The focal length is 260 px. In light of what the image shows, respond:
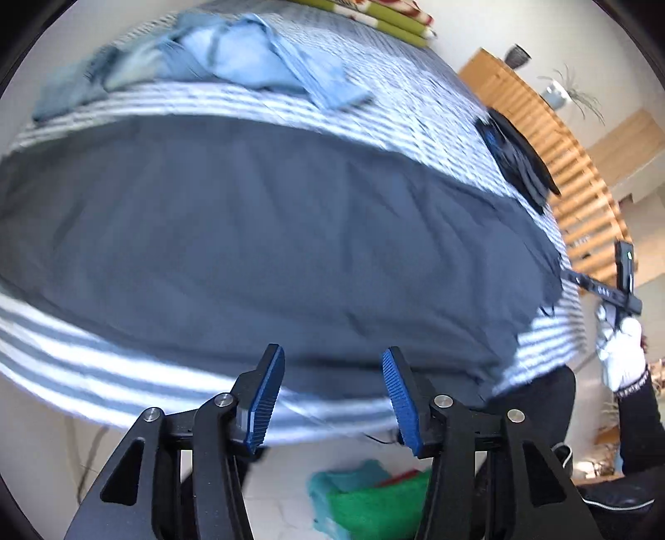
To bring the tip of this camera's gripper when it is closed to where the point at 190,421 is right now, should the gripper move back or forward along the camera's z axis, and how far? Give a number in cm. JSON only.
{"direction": "back", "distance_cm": 6.6}

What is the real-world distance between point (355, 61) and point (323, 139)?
0.40 meters

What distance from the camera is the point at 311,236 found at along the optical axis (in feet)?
0.70

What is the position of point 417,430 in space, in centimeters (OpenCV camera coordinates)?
(2.5, 4.6, 6.6)

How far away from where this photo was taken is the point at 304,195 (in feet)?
0.74

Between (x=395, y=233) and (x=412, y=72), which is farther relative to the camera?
(x=412, y=72)

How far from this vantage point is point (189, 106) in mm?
214

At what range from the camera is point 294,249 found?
0.671 feet

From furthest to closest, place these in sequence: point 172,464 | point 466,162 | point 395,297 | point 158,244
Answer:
1. point 466,162
2. point 395,297
3. point 158,244
4. point 172,464

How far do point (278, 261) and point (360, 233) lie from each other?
0.273ft

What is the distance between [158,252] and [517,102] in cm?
161.7

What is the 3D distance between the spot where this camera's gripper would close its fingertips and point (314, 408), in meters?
0.08

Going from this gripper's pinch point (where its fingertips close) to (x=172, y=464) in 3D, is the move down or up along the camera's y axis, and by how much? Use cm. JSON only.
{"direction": "down", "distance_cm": 2.3}

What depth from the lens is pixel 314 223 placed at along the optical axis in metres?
0.22

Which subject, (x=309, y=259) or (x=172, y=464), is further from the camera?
(x=309, y=259)

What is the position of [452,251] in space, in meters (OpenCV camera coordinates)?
(0.141, -0.034, 0.283)

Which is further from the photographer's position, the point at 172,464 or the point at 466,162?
the point at 466,162

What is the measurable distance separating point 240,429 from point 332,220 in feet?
0.63

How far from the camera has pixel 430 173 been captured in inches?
12.84

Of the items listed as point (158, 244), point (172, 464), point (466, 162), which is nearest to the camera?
point (172, 464)

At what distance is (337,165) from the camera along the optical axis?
0.26 m

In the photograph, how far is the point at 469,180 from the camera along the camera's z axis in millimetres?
388

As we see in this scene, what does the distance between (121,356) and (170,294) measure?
62 millimetres

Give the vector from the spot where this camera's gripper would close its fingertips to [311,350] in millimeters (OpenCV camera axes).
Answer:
(-16, 17, 54)

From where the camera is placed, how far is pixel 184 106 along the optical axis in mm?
211

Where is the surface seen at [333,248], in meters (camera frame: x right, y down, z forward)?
(0.000, -0.027, 0.219)

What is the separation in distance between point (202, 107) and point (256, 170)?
12.6 cm
